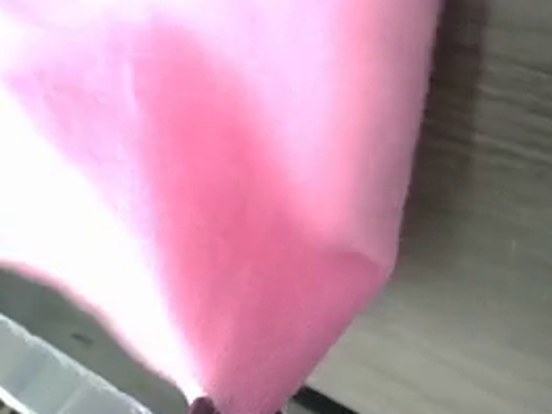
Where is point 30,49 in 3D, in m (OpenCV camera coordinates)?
(-0.041, -0.026, 0.139)

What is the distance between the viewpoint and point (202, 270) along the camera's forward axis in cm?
13.2

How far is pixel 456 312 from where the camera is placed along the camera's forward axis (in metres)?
0.144

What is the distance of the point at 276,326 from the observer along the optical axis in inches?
5.01

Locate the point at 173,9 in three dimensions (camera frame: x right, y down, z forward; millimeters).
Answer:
(-14, -26, 114)

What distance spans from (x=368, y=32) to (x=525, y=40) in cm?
1.7

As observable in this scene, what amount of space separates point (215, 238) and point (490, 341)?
0.053m

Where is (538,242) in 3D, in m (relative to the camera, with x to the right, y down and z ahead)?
(0.037, 0.005, 0.116)

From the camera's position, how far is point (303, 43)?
10.1 cm

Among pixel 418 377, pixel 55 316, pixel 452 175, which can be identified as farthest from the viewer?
pixel 55 316

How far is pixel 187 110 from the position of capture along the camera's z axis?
0.123 metres

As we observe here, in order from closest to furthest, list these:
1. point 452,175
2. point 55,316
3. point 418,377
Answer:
point 452,175 → point 418,377 → point 55,316

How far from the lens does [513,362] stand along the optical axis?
14.4 cm

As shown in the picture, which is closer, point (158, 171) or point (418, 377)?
point (158, 171)

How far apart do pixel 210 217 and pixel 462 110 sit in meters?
0.043

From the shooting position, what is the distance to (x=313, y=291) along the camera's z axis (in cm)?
12.4

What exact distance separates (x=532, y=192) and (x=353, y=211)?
24 millimetres

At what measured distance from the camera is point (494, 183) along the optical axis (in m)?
0.113

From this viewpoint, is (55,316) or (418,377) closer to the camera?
(418,377)

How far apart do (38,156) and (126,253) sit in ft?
0.081

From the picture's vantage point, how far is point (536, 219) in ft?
0.369

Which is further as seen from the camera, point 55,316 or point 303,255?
point 55,316
